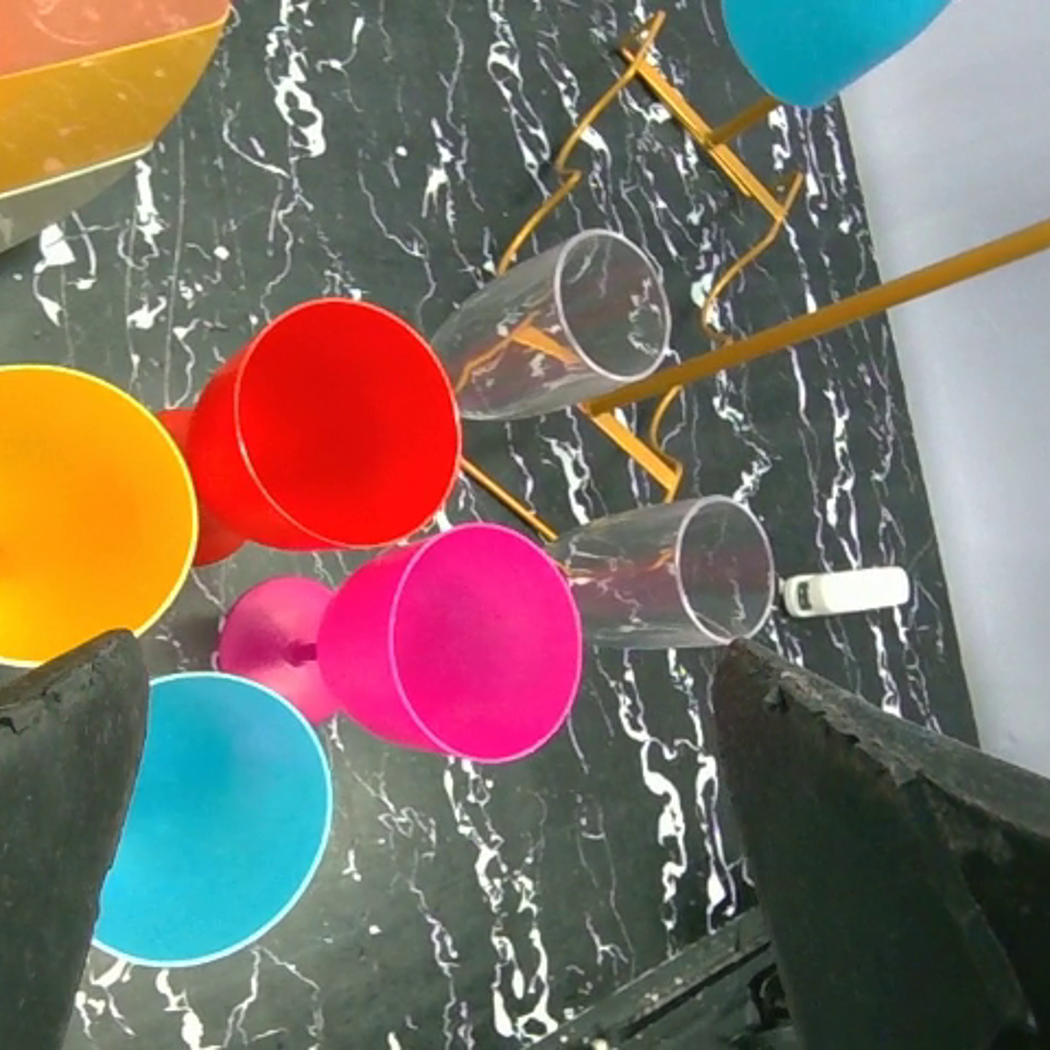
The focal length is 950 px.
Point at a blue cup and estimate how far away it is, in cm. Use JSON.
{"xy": [224, 841], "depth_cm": 31.3}
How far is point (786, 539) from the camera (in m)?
0.69
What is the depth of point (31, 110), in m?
0.28
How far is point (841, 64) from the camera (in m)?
0.44
